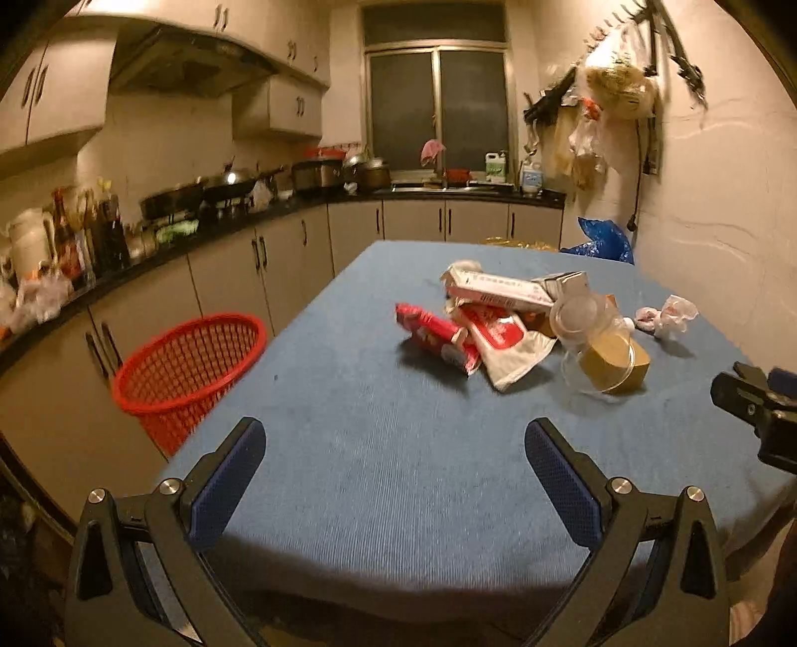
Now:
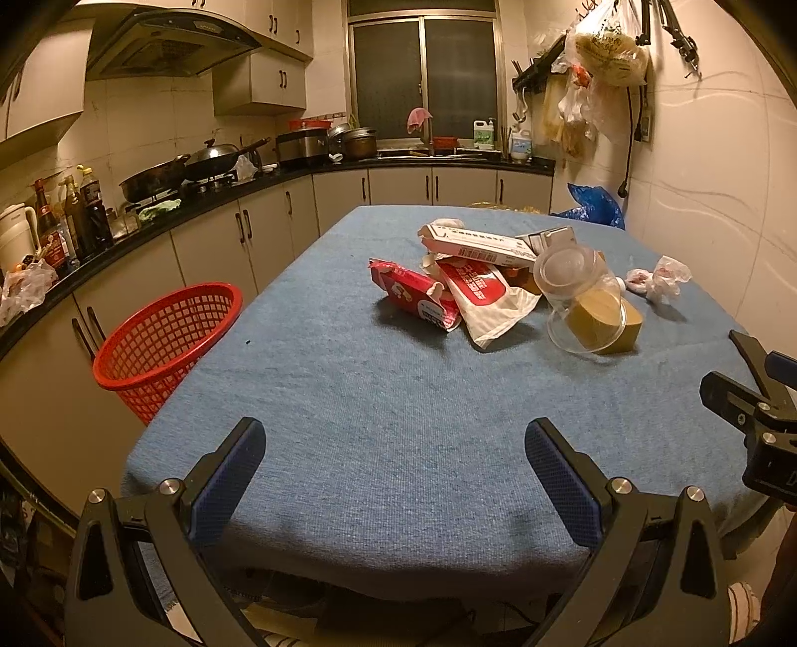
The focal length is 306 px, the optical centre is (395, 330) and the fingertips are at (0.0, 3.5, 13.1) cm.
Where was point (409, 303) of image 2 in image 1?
[433, 346]
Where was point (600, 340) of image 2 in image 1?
[610, 381]
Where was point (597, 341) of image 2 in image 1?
[607, 381]
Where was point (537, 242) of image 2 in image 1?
[552, 286]
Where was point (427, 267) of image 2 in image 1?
[450, 312]
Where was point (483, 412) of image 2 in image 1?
[503, 451]
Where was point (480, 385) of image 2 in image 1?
[500, 426]
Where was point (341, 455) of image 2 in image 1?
[371, 491]
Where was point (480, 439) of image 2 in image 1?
[500, 476]
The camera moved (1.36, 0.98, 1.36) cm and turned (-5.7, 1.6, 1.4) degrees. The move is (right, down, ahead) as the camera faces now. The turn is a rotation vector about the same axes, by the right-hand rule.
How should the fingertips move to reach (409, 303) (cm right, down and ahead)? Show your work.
Match in image 1: (433, 346)
Lens distortion: small
Without the rotation = (433, 346) rotated by (5.7, -1.6, -1.4) degrees = (424, 315)
Shift in x = 424 - 409 = 15 px
Pixels from centre = 424 - 395 = 29 px
Depth = (focal length × move right - pixels from centre × move ahead) / shift = (306 × 1.36 - 29 × 1.36) / 15 = (416.16 - 39.44) / 15 = 376.72 / 15 = 25.1 cm
Right of the camera = (x - centre x) × depth / focal length = (409 - 395) × 25.1 / 306 = 1.1 cm
Down from the camera = (y - centre y) × depth / focal length = (303 - 330) × 25.1 / 306 = -2.2 cm
Offset = (right, down, depth) - fingertips = (1.1, -2.2, 25.1) - (0.0, 3.5, 13.1) = (1.1, -5.7, 12.0) cm
Would the fingertips close on that exact spot? no
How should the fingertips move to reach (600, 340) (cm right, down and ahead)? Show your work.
Match in image 1: (610, 381)
Lens distortion: too large to triangulate
Depth ≈ 21.4 cm
Right of the camera ≈ 17.1 cm
Down from the camera ≈ 0.8 cm
Offset = (right, down, depth) - fingertips = (17.1, 0.8, 21.4) - (0.0, 3.5, 13.1) = (17.1, -2.7, 8.3) cm
Would the fingertips close on that exact spot? no
